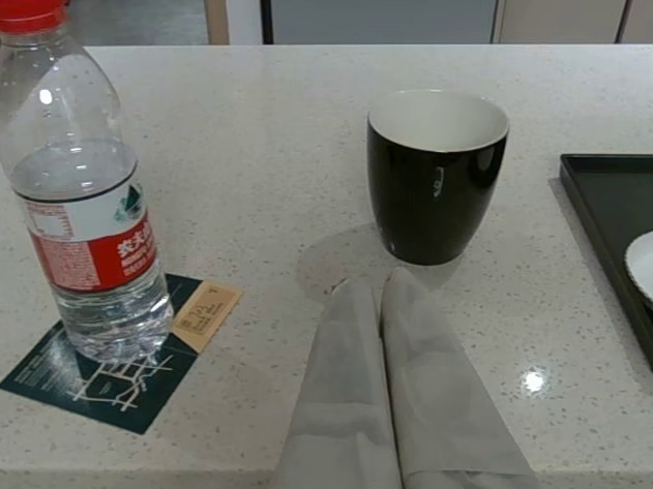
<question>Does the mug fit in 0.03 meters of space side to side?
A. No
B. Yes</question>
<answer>A. No</answer>
